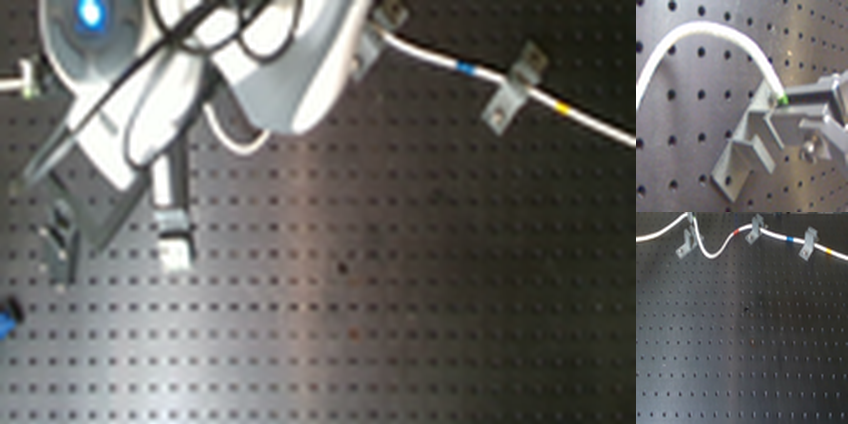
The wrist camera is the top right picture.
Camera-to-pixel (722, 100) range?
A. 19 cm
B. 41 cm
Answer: A.
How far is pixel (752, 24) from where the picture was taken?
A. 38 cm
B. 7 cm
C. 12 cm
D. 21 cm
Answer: D.
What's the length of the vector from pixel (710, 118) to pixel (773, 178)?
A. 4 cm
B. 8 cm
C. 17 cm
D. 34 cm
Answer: B.
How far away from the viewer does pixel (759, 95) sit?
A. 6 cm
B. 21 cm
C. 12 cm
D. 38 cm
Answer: B.
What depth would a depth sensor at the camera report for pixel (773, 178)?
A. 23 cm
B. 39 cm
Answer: A.
